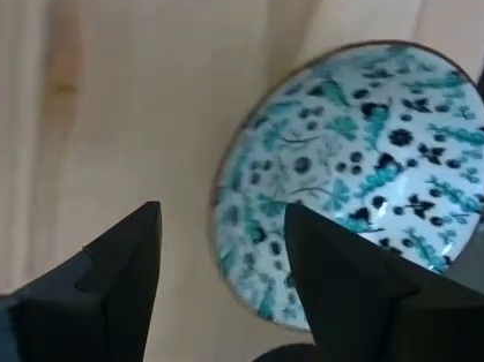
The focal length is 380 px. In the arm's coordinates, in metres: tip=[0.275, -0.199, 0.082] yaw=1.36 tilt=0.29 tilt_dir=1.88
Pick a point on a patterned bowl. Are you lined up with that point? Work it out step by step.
Patterned bowl: at (363, 143)
Spot straight below the gripper: (174, 163)
Offset right in the picture: about 0.089 m
Offset up in the picture: about 0.011 m
Picture right, in the arm's axes = (cos(yaw), sin(yaw)) = (cos(1.36), sin(1.36)) = (0.209, 0.978)
Picture up, in the arm's axes = (-sin(yaw), cos(yaw)) = (-0.978, 0.209)
Move = offset right * picture right + offset up * picture up = 0.089 * (0.209, 0.978) + 0.011 * (-0.978, 0.209) = (0.008, 0.089) m
Target = tip + move = (0.275, -0.199) + (0.008, 0.089) = (0.283, -0.110) m
Length of the move = sqrt(0.008^2 + 0.089^2) = 0.089 m
Lined up (within 0.02 m)? 0.089 >= 0.02, so no
